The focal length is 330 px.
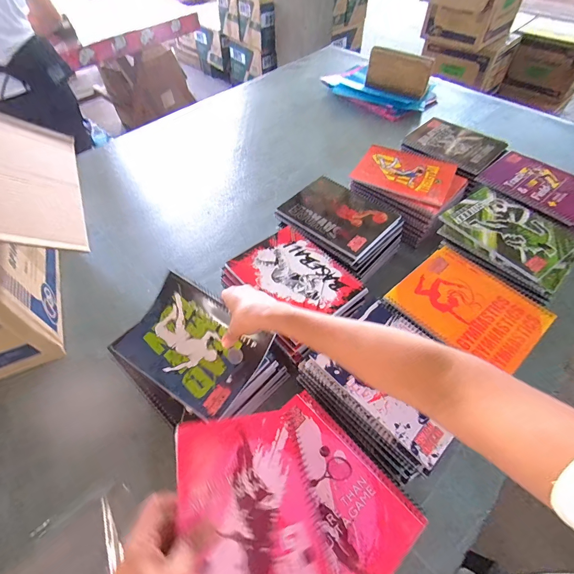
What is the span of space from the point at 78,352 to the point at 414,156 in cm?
79.7

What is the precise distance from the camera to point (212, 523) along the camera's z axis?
1.042ft

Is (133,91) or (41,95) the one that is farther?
(133,91)

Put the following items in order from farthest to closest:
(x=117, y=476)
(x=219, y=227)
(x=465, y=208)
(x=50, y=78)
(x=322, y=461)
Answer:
1. (x=50, y=78)
2. (x=219, y=227)
3. (x=465, y=208)
4. (x=117, y=476)
5. (x=322, y=461)

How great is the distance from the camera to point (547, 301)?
0.55 metres

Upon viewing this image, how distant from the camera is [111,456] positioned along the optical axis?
1.600 feet

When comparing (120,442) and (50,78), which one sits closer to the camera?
(120,442)

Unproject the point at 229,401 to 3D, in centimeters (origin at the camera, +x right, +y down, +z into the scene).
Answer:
(-7.6, 15.0, 43.1)

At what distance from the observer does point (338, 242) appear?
1.970 ft

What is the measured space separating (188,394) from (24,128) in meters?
0.56

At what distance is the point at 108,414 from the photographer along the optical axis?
0.52 meters

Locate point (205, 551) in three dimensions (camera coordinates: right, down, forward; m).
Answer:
(-0.075, 0.245, 0.304)

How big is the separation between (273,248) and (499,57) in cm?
241.2

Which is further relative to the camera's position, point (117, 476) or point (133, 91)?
point (133, 91)

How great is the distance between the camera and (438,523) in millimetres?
437

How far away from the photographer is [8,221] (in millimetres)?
437

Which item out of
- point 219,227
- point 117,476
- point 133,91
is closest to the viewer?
point 117,476

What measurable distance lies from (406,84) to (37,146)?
1071mm

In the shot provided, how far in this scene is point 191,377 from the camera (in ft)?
1.49

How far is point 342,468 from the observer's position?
1.287 ft

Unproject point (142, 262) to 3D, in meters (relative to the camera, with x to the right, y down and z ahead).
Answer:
(-0.316, -0.053, 0.717)

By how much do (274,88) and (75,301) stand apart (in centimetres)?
129.9

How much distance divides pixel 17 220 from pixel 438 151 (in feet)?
2.67
